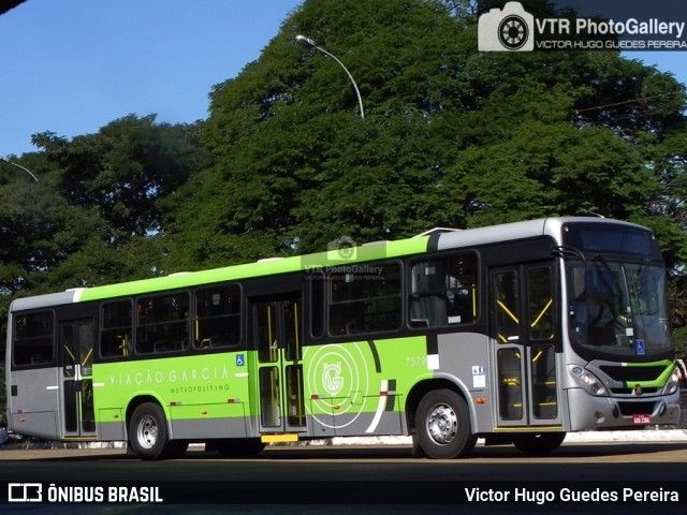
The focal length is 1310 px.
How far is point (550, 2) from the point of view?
42.1 m

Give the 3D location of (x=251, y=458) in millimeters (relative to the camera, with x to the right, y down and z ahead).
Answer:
(-1558, 3417, 22312)

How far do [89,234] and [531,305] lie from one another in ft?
124

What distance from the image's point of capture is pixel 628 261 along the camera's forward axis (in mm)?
18156

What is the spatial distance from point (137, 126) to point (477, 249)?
42.8 metres

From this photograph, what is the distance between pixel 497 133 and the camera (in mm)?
37469

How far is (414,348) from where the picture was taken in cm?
1878

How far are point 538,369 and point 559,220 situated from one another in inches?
79.9

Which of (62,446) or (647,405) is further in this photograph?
(62,446)

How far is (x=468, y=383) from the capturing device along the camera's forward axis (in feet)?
59.1

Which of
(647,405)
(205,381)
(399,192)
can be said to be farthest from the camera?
(399,192)

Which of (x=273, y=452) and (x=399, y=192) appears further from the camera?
(x=399, y=192)

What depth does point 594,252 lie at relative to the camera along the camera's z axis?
17766mm

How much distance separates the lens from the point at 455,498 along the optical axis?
1070 centimetres

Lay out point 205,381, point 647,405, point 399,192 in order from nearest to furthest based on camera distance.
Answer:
point 647,405 → point 205,381 → point 399,192

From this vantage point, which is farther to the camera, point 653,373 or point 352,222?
point 352,222

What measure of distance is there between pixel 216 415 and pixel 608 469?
9639mm

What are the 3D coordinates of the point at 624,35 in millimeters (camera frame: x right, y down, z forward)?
(8556, -6756, 40062)

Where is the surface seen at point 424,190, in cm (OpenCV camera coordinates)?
(213, -177, 3462)

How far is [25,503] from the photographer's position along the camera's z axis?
37.8 feet

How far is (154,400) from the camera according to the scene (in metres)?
23.1

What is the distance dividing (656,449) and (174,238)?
91.8 feet

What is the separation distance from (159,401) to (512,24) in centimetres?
2433
